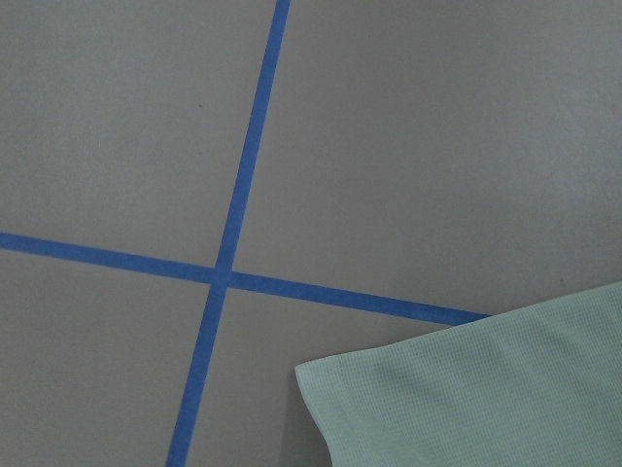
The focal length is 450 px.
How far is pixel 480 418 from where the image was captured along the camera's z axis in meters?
0.246

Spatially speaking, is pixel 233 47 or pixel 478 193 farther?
pixel 233 47

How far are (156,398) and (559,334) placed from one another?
231mm

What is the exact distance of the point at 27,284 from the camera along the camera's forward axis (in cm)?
26.1

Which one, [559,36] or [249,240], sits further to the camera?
[559,36]

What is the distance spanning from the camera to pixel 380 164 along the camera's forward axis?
295 millimetres

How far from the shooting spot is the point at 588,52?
1.084 feet

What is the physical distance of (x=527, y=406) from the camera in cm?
25.0

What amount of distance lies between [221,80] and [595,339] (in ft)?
0.938

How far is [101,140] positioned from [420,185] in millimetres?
207

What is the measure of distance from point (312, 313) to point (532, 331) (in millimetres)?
128

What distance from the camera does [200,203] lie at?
0.281 metres

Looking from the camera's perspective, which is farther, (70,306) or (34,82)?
(34,82)

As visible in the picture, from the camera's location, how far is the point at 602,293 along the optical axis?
272 mm

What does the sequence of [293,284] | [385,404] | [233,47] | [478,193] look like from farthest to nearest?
[233,47] > [478,193] > [293,284] > [385,404]

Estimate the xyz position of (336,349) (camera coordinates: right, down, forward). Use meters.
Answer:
(0.014, 0.065, 0.258)

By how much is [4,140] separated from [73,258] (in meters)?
0.096

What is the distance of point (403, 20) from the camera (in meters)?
0.332

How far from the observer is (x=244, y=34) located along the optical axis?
32.2cm

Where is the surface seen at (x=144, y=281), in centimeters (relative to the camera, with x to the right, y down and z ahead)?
(-9.8, 2.7, 26.5)

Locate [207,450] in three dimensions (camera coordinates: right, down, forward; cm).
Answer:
(-5.5, 11.3, 23.8)

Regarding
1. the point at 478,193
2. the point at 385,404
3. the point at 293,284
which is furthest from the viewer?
the point at 478,193

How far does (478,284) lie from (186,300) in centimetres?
17.4
